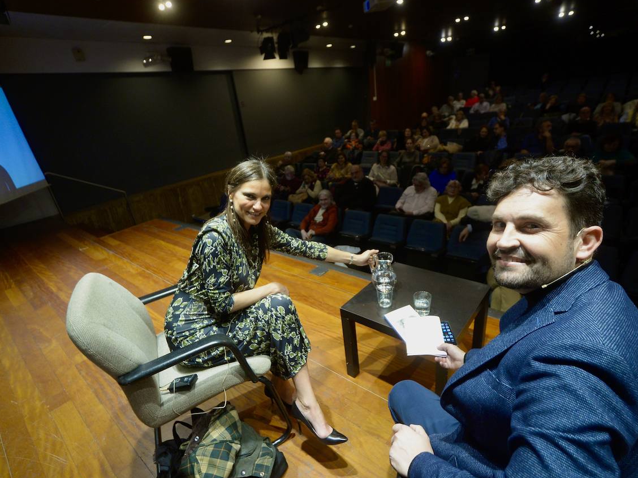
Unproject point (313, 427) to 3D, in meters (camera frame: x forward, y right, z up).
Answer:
(1.39, -0.02, -0.83)

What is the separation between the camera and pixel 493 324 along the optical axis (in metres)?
2.11

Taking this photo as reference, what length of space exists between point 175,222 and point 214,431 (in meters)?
4.03

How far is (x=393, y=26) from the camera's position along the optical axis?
776cm

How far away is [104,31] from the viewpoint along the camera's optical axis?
519cm

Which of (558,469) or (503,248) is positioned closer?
(558,469)

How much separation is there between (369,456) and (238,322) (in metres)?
0.83

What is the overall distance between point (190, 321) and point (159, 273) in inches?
87.7

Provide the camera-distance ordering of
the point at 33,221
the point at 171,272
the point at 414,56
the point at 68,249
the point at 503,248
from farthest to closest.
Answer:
the point at 414,56
the point at 33,221
the point at 68,249
the point at 171,272
the point at 503,248

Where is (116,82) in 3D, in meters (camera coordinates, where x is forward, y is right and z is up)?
(5.98, -3.71, 2.87)

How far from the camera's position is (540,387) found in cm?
55

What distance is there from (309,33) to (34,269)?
674 cm

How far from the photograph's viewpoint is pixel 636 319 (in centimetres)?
63

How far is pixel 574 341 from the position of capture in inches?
21.4

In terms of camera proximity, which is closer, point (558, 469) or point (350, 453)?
point (558, 469)

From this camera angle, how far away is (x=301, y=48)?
8.83 m

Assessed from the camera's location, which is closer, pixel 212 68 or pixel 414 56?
pixel 212 68

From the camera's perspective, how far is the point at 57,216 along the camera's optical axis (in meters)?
5.59

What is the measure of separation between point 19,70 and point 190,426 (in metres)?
6.21

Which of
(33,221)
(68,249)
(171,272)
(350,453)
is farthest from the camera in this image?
(33,221)

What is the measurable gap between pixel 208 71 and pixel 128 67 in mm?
1657

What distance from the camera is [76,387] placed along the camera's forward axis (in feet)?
6.44

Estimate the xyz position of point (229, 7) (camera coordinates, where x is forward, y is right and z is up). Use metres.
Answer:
(4.88, -1.34, 3.49)
